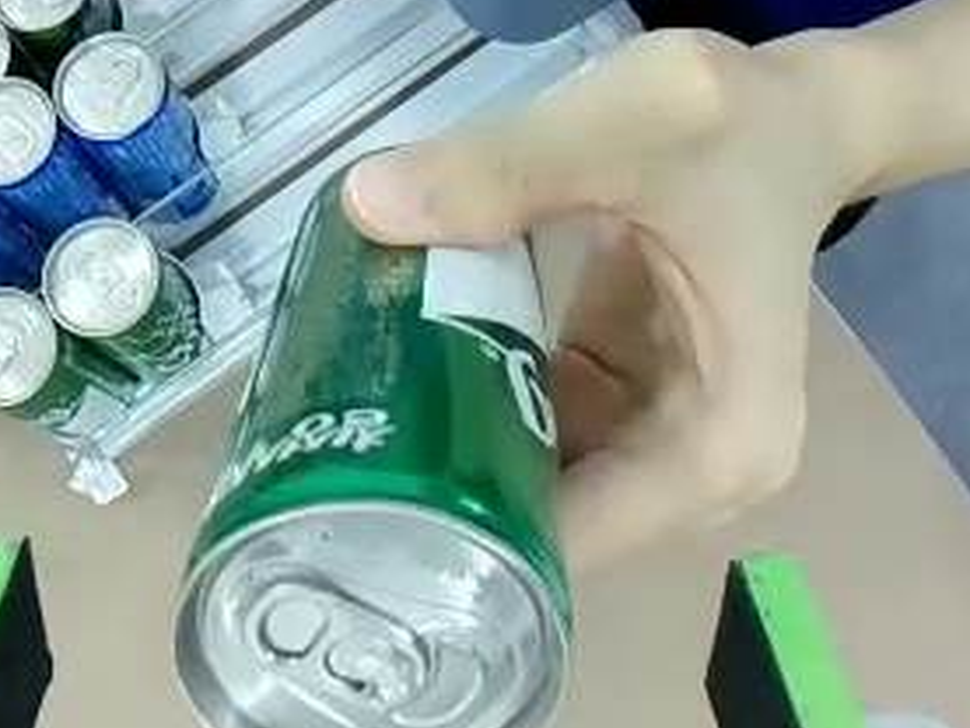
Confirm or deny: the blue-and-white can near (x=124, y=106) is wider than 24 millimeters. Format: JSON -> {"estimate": true}
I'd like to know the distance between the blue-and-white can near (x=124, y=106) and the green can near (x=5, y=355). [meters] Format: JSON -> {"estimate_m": 0.122}
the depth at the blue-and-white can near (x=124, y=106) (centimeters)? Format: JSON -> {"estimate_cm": 55.5}
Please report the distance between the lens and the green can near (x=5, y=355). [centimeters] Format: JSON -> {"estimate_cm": 52.3}
